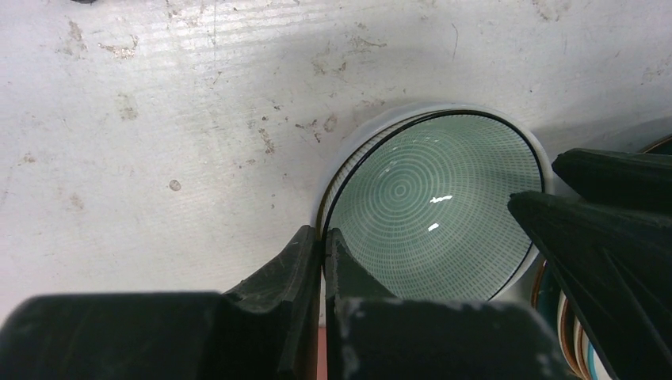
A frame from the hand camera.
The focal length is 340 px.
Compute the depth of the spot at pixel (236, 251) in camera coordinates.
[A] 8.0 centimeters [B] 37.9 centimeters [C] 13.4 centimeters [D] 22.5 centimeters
[D] 22.5 centimeters
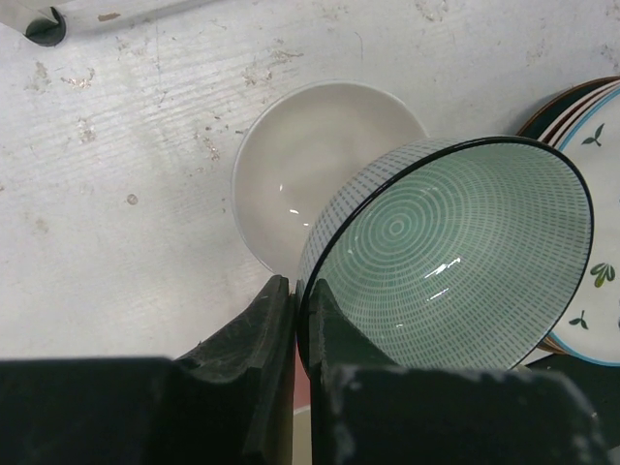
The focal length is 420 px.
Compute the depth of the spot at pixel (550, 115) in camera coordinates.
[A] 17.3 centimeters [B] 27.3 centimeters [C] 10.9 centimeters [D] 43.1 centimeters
[B] 27.3 centimeters
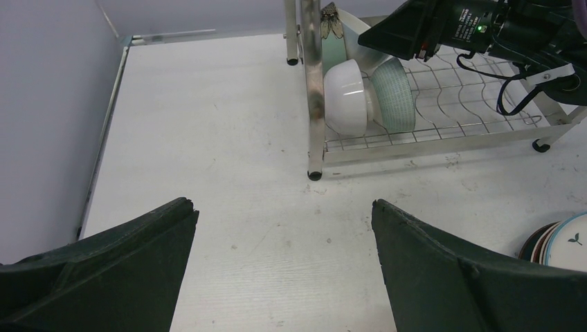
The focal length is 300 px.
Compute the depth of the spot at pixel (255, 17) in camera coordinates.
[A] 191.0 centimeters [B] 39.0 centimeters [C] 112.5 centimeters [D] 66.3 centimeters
[D] 66.3 centimeters
